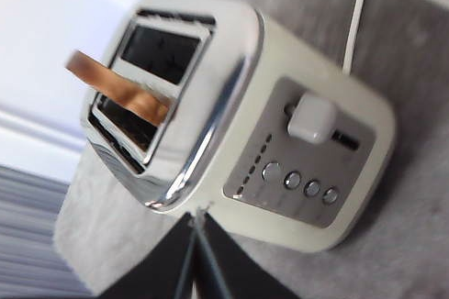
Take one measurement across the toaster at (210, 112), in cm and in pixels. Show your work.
Real size ~ 27.0 cm
Endpoints: (106, 53), (366, 201)
Size in pixels = sqrt((366 - 106)**2 + (201 - 53)**2) = 299 px
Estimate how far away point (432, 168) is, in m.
0.31
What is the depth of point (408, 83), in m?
0.35
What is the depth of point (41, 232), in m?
1.34
